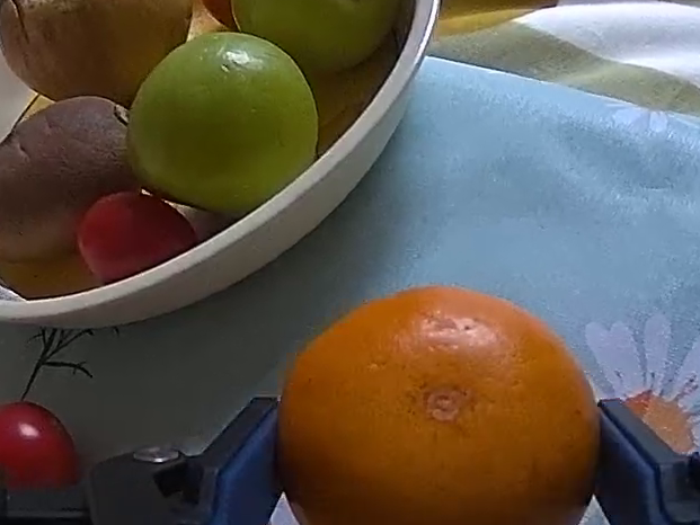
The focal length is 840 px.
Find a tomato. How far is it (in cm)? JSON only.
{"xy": [130, 232], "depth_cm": 21.3}
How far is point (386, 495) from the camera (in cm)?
11.4
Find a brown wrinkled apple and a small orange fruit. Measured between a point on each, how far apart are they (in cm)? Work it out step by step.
Brown wrinkled apple: at (92, 3), depth ≈ 25.2 cm
Small orange fruit: at (436, 426), depth ≈ 11.5 cm
Difference across the image ≈ 14.8 cm
Depth difference = 25.2 - 11.5 = 13.7 cm
Total distance = √(difference across the image² + depth difference²) = √(14.8² + 13.7²) = 20.2 cm
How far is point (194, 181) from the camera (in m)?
0.209
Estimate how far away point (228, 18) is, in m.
0.295
